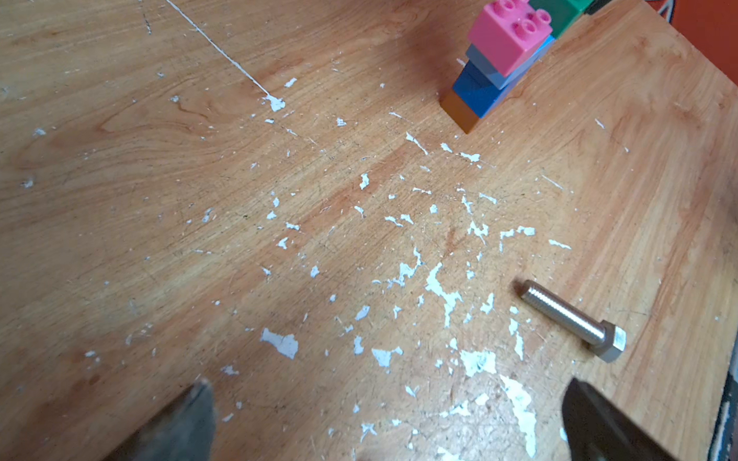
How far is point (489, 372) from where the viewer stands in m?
0.21

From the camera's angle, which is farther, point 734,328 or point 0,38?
point 734,328

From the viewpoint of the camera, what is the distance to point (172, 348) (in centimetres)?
17.0

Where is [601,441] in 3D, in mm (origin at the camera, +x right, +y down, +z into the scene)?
(52, 44, 80)

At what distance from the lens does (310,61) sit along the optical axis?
0.823 feet

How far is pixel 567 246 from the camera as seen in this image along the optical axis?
0.26 m

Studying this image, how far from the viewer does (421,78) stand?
0.28 m

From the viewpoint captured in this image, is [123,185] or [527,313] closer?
[123,185]

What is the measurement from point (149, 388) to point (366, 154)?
163mm

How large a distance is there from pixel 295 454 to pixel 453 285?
118mm

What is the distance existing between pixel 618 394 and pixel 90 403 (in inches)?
11.16

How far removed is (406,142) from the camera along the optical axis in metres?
0.25

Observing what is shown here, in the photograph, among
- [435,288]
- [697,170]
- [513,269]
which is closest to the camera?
[435,288]

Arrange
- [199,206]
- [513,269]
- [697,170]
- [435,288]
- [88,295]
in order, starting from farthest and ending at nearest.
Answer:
[697,170] > [513,269] > [435,288] > [199,206] > [88,295]

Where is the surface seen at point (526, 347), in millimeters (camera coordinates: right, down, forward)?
(98, 67, 219)

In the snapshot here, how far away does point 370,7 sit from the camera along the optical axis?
0.952 ft

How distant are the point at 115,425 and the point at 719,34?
76.7 centimetres

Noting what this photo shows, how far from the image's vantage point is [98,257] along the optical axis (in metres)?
0.17

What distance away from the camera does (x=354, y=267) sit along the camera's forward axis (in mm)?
206

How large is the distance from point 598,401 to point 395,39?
27.8cm

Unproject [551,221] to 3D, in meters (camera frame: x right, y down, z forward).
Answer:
(0.138, -0.007, 0.261)

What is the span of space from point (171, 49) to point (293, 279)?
0.528ft

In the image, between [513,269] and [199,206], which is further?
[513,269]
